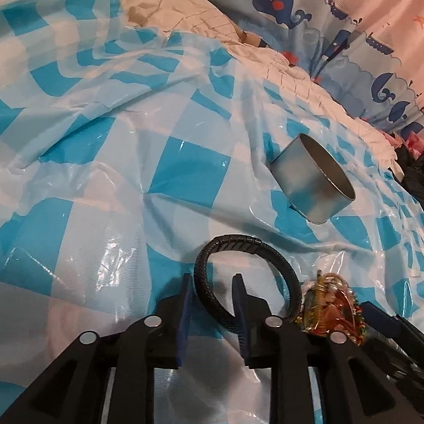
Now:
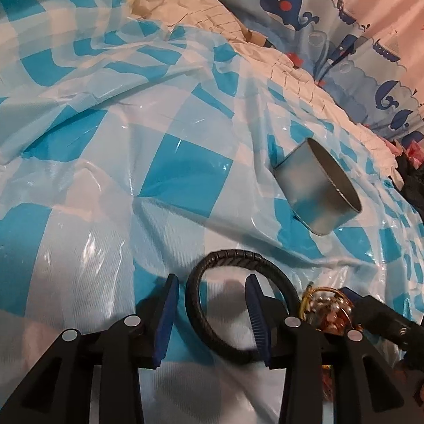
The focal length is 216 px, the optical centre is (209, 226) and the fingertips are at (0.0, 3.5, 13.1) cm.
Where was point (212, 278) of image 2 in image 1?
[218, 259]
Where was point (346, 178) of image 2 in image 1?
[340, 170]
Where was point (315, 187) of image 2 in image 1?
[309, 180]
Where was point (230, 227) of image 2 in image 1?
[231, 217]
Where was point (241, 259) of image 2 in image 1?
[243, 243]
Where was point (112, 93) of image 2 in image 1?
[120, 102]
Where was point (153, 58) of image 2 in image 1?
[153, 67]
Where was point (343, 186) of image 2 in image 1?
[337, 178]
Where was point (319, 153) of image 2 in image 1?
[312, 147]
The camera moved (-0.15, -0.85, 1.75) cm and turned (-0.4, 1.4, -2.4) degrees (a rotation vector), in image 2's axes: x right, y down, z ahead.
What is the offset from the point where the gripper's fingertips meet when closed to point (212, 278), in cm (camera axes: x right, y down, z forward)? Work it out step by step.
Match in image 1: (218, 259)
Lens distortion: too large to triangulate
Depth by eye ≈ 12.3 cm
Right of the camera = (x − centre x) × depth ÷ focal length = (212 − 209) × 12.3 ÷ 216 = 0.2 cm
Down from the camera = (y − centre y) × depth ÷ focal length = (278 − 226) × 12.3 ÷ 216 = 3.0 cm
Offset = (right, down, depth) − fingertips = (0.2, 3.0, 12.3) − (0.0, 3.5, 13.1) = (0.2, -0.5, -0.8) cm
Is that point where the fingertips would close? yes
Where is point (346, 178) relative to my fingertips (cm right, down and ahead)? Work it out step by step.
Match in image 1: (340, 170)
Lens distortion: significant, but it mostly cancels in the depth
Without the rotation = (340, 170) rotated by (0.4, -1.4, 2.4) degrees = (335, 175)
Disparity in x = 335 − 346 = -11 px
Pixels from centre = 335 − 209 = 126 px
Depth = (focal length × move right − pixels from centre × move ahead) ÷ disparity = (216 × (-0.15) − 126 × 1.75) ÷ (-11) = (-32.4 − 220.5) ÷ (-11) = -252.9 ÷ (-11) = 23.0 cm
Right of the camera ≈ 17.5 cm
Down from the camera ≈ -6.2 cm
Offset = (right, down, depth) − fingertips = (17.5, -6.2, 23.0) − (0.0, 3.5, 13.1) = (17.5, -9.7, 9.9) cm
Is that point where the fingertips would close? no
